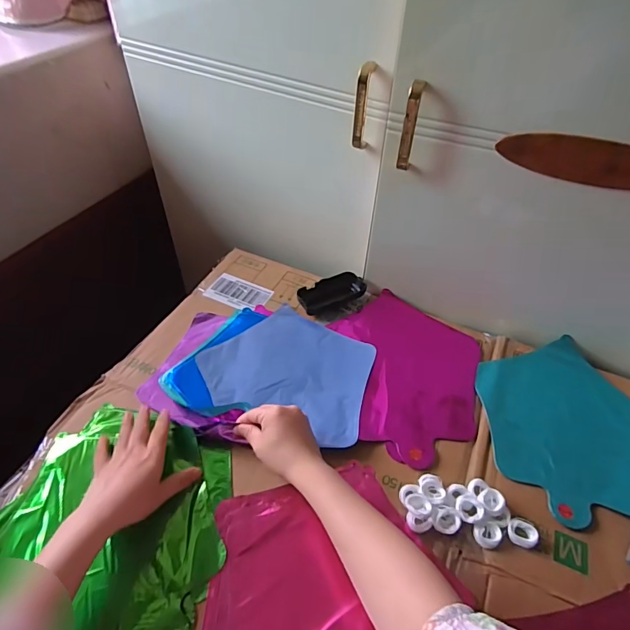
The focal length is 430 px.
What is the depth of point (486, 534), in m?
0.447
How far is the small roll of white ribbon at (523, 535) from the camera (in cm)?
45.5
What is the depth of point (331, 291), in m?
0.673
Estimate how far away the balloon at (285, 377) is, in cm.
59.4
